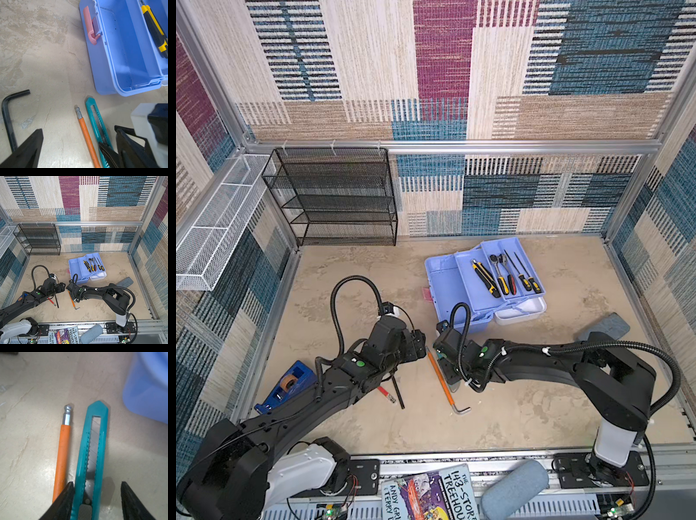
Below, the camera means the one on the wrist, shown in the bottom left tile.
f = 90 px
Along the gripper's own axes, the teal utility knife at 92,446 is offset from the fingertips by 0 centimeters left, 3 centimeters up and 3 centimeters forward.
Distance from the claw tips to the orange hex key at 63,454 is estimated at 5 centimeters.
